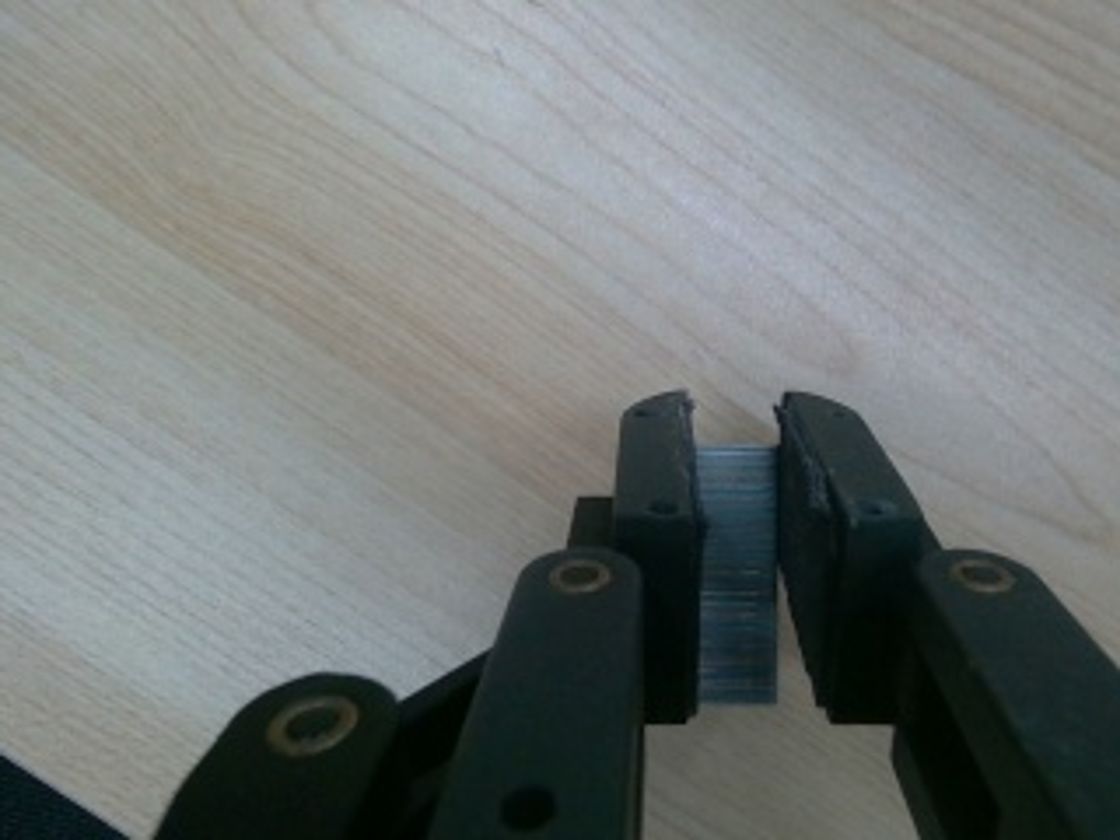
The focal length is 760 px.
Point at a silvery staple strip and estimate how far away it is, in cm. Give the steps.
Pixel: (740, 586)
Opposite edges: (736, 446), (736, 701)
Span in pixels = 701 - 446 = 255 px
Physical span ≈ 3.2 cm
Depth = focal length × physical span / span in pixels = 760 × 3.2 / 255 = 9.5 cm
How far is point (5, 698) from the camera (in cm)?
11.9
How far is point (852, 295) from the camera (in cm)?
12.0
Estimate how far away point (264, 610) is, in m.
0.12
